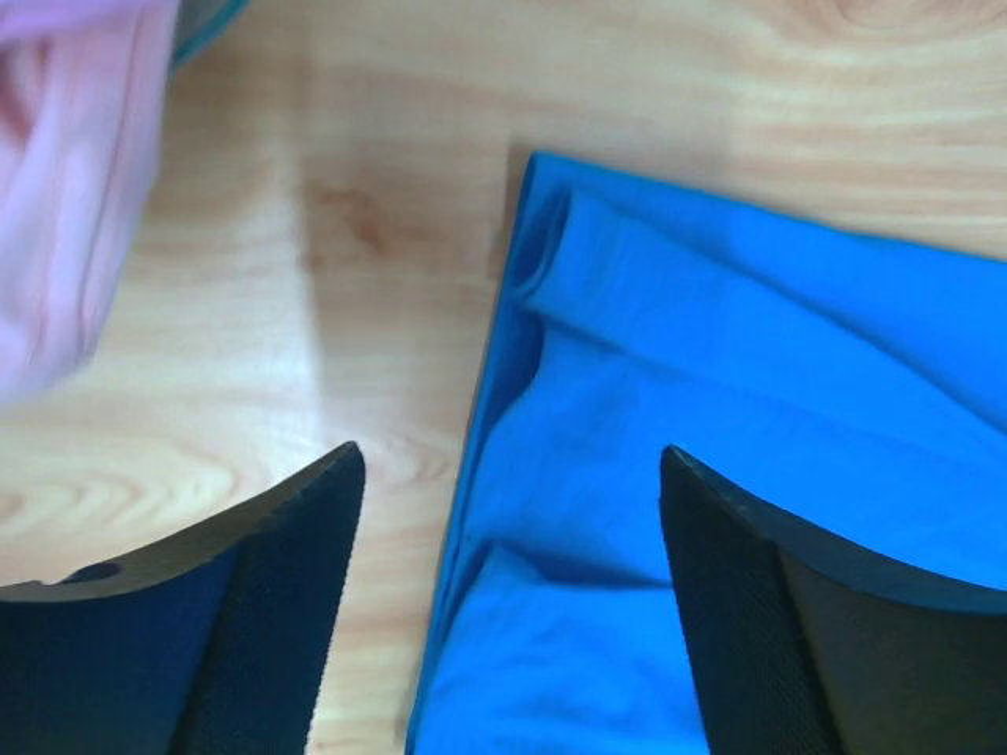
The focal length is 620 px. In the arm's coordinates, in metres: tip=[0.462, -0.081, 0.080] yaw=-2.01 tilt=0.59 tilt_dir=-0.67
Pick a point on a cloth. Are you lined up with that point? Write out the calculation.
Cloth: pixel (826, 365)
Where the gripper would land: (483, 390)
Error right in the picture ~ 0.126 m
Error up in the picture ~ 0.005 m
Picture right, in the arm's axes = (cos(yaw), sin(yaw)) = (cos(-2.01), sin(-2.01)) = (-0.425, -0.905)
Picture up, in the arm's axes = (-sin(yaw), cos(yaw)) = (0.905, -0.425)
Move = error right * picture right + error up * picture up = 0.126 * (-0.425, -0.905) + 0.005 * (0.905, -0.425) = (-0.049, -0.116) m
Target = tip + move = (0.462, -0.081) + (-0.049, -0.116) = (0.413, -0.197) m
Distance to move = sqrt((-0.049)**2 + (-0.116)**2) = 0.126 m
Lined up (within 0.02 m)? 0.126 >= 0.02, so no
